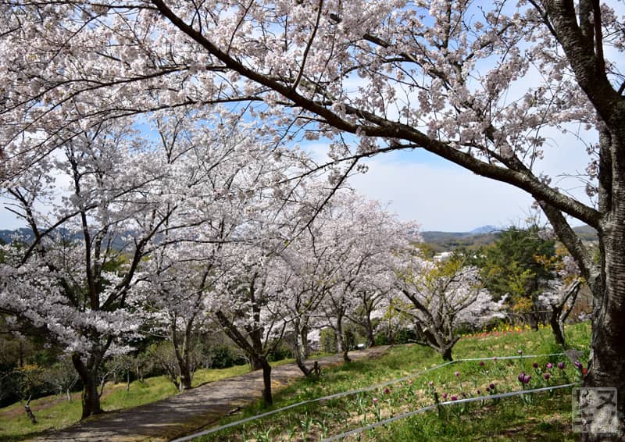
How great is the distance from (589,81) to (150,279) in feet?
31.1

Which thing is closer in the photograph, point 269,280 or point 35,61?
point 35,61

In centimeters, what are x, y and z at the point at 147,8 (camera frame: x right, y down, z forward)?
(-107, -138, 260)

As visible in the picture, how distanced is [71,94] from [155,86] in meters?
0.67

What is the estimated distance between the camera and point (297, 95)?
3.02 metres

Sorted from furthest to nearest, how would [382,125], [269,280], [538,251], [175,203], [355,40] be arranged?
[538,251] → [269,280] → [175,203] → [355,40] → [382,125]

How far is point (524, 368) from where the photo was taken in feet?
18.7

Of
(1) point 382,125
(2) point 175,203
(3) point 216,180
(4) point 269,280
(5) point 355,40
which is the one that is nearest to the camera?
(1) point 382,125

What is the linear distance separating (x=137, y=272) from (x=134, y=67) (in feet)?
29.5

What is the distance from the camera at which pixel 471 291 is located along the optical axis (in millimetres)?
13273

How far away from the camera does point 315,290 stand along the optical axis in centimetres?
992

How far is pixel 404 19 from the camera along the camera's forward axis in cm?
506

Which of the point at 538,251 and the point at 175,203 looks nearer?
the point at 175,203

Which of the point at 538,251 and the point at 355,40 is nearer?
the point at 355,40

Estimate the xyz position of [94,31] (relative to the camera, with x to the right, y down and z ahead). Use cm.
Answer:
(-178, -155, 328)

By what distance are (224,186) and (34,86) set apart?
73.6 inches

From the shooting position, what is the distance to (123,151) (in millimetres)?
10297

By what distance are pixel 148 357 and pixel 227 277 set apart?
13569mm

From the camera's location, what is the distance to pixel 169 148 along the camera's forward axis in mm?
12750

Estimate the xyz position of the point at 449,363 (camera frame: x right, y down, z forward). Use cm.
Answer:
(240, 249, 702)

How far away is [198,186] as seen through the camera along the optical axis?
400 inches

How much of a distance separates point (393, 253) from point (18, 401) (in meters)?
22.2

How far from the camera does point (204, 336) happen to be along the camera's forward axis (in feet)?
78.8
